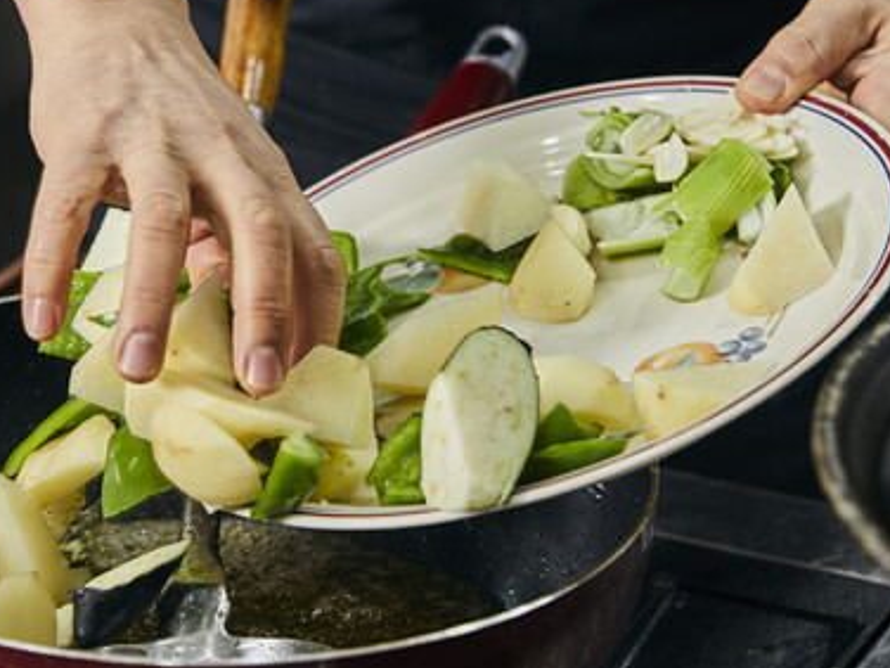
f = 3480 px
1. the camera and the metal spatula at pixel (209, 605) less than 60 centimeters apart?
Nope.
